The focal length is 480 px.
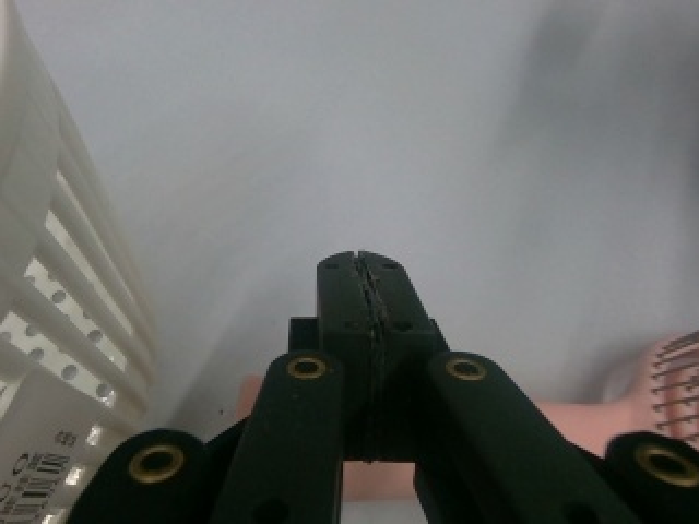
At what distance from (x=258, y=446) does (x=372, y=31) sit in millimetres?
218

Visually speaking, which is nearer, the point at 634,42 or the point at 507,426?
the point at 507,426

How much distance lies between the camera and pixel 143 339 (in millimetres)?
119

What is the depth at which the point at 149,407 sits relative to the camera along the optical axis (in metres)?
0.14

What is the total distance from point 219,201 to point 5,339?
0.12m

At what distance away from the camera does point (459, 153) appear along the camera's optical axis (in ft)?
0.64

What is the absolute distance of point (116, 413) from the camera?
103 millimetres

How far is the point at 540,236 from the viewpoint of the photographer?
17.9 centimetres

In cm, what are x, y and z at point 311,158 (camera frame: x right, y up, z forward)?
(-1.5, 4.1, 18.7)

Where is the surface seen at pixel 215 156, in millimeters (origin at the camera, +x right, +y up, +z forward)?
(-53, 42, 183)

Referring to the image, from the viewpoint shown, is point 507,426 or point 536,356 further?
point 536,356

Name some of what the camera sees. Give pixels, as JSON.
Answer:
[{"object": "handle", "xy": [573, 429]}]

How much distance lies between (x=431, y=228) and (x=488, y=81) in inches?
3.40

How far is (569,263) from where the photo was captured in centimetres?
17.5

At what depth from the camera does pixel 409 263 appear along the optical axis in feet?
0.55

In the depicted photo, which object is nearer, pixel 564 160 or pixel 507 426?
pixel 507 426

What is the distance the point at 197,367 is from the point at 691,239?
184 mm

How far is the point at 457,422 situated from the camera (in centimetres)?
6.2
